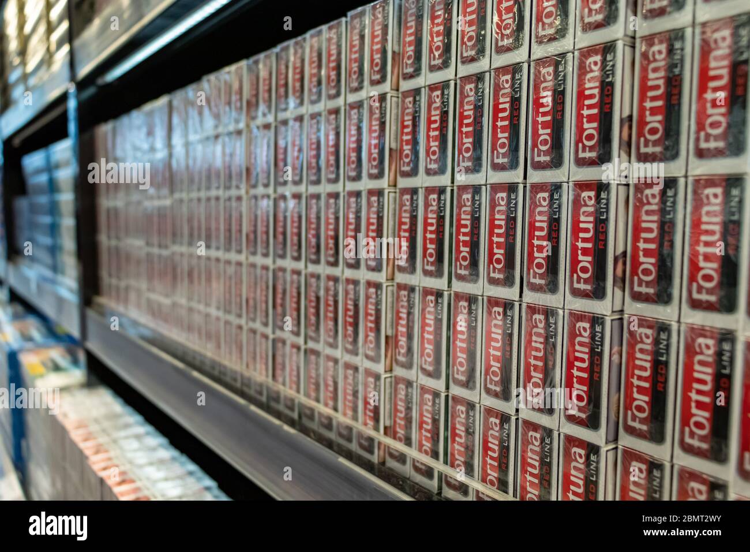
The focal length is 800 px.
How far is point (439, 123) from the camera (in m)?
0.61
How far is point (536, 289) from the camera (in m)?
0.55
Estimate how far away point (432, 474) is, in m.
0.64
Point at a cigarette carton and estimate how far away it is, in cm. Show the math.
Location: (708, 399)
Endpoints: (707, 473), (709, 327)
Span in the image = √((709 − 707)² + (473 − 327)²) = 146 px
Actual span ≈ 8.8 cm
Depth = focal length × actual span ÷ span in the image = 800 × 8.8 ÷ 146 = 48.2 cm
